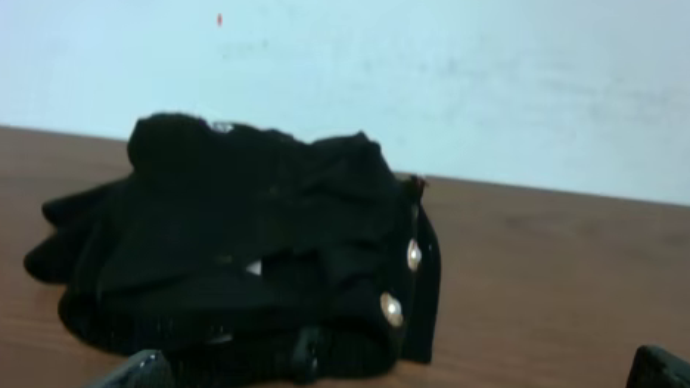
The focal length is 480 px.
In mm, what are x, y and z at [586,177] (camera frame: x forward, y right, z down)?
(623, 328, -22)

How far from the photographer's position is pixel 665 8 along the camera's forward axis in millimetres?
518

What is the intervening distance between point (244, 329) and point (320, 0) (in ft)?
1.290

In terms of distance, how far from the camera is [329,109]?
0.615m

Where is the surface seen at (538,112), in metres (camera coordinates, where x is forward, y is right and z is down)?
(0.589, 0.247, -0.103)

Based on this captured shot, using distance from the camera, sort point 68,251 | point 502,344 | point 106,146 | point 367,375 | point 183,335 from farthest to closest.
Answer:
point 106,146, point 68,251, point 502,344, point 367,375, point 183,335

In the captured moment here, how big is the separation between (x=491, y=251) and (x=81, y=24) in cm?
54.1

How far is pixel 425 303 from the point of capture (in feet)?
1.330

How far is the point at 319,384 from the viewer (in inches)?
13.11

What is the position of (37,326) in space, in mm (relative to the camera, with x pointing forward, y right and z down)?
(365, -221, 96)

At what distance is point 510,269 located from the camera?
46.9 centimetres

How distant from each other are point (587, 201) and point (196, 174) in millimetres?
493

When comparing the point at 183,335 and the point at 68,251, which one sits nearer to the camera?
the point at 183,335

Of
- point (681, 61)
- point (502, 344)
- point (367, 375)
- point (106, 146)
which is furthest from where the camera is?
point (106, 146)

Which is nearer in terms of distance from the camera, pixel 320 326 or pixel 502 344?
pixel 320 326

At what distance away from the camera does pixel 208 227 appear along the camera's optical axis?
351mm

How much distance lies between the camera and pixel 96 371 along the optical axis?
0.333m

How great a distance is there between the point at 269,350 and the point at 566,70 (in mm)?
476

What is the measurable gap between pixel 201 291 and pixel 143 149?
15.3 cm

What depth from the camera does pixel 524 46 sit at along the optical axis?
55.4cm

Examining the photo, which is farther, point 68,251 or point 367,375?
point 68,251

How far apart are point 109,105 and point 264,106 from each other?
19.9 centimetres

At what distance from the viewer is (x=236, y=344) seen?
0.316 m
